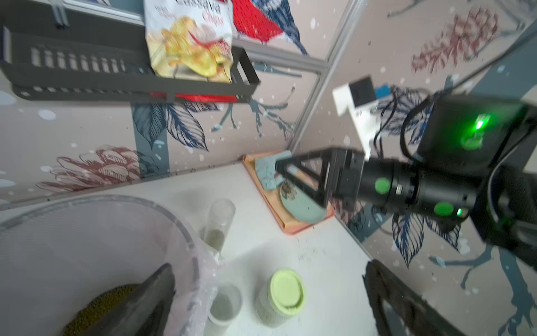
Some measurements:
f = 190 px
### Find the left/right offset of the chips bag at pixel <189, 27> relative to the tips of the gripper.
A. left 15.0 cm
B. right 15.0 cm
A

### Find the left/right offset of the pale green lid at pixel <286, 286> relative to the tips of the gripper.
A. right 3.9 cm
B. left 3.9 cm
A

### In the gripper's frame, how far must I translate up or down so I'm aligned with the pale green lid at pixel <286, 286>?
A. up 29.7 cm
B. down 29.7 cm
B

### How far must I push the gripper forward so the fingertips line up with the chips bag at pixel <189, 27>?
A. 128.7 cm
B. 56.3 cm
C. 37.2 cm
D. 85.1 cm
C

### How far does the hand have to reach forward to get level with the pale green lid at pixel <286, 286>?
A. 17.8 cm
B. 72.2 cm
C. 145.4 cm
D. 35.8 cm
A

